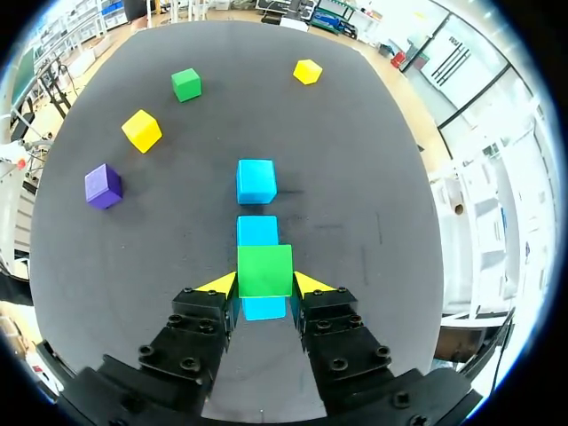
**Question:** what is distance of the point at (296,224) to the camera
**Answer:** 17.8 centimetres or so.

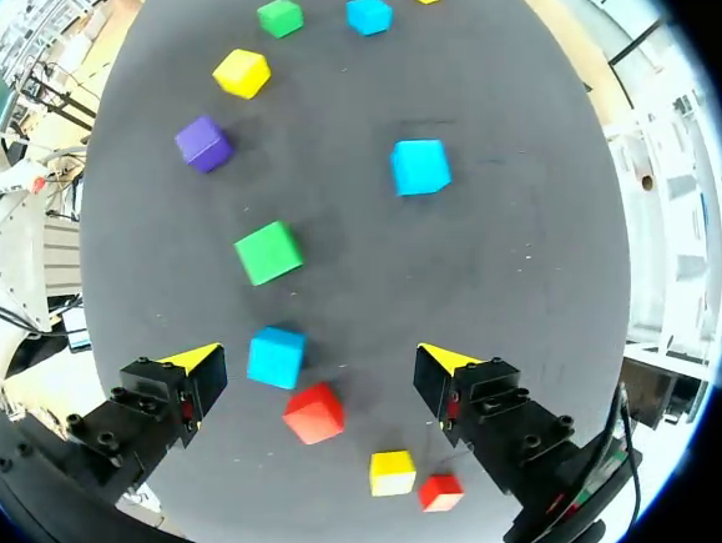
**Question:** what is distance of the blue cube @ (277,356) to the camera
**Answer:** 14.9 centimetres or so.

